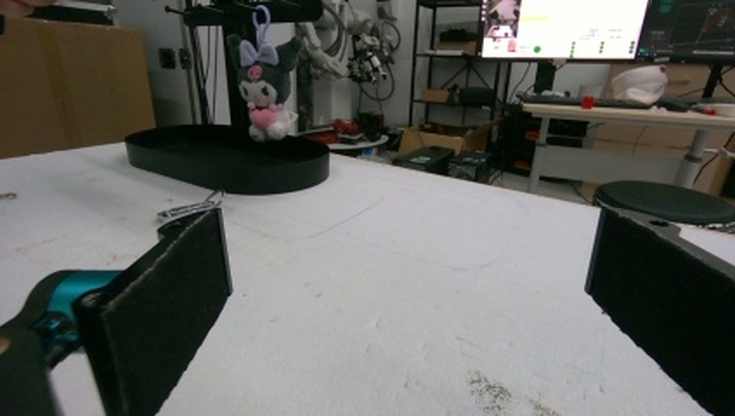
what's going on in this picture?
an open gripper is over a white tabletop in a cluttered lab, with a plush character hanging above a black tray and monitors on a desk in the background.
Distance of the spot at (468, 78) from the lens in meters? Roughly is fine.
3.0
Work out how far the small plush toy seen at (260, 82) is from the camera's viewpoint. Report lengths in meters. Roughly is fine.
0.4
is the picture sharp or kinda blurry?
a bit soft and grainy
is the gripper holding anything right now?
no, its jaws are open and empty
